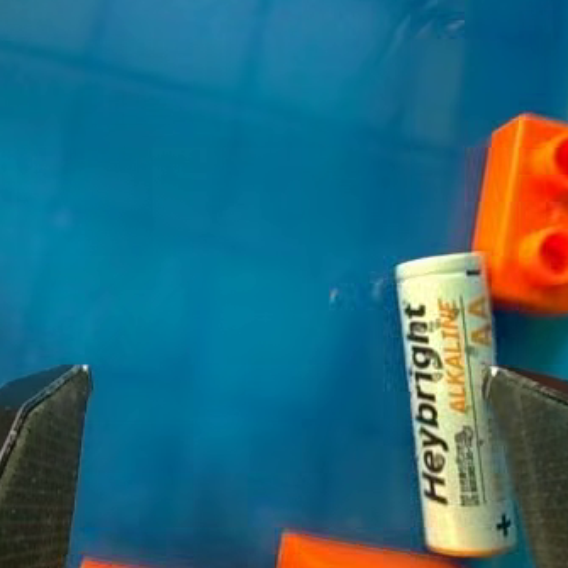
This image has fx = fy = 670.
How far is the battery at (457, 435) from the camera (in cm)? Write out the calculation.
Real size ≈ 5.3 cm
Edge pixels: (439, 256), (469, 555)
Apparent size = √((469 - 439)² + (555 - 256)²) = 301 px
Distance from the camera = focal length · real size / apparent size = 670 · 5.3 / 301 = 11.8 cm
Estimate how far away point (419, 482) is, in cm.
12.8
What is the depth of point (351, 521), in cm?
12.6
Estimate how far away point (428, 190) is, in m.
0.133
